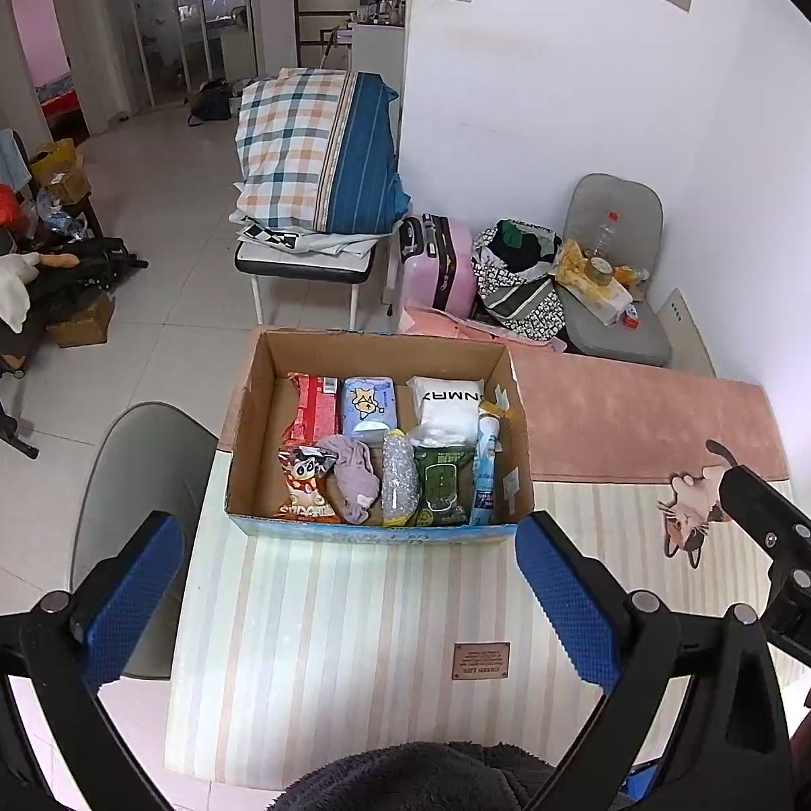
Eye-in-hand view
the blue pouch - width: 0.076 meters.
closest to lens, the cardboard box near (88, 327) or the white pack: The white pack.
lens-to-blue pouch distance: 0.580 meters.
